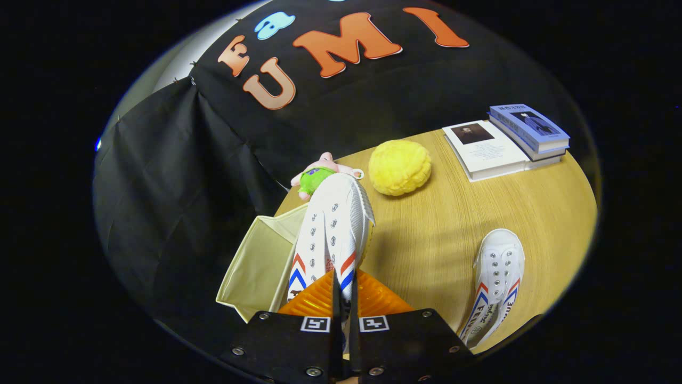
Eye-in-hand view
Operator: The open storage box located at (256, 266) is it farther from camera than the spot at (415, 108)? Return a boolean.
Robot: false
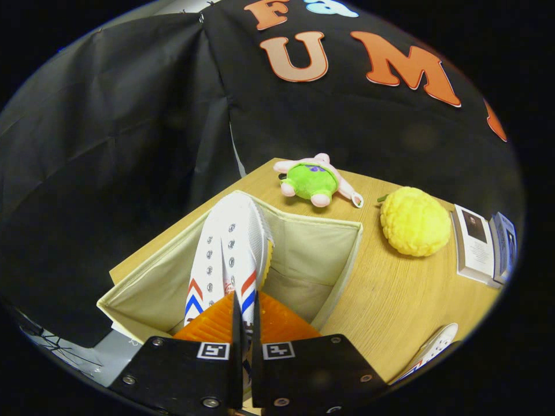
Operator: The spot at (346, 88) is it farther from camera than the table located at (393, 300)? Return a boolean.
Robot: true
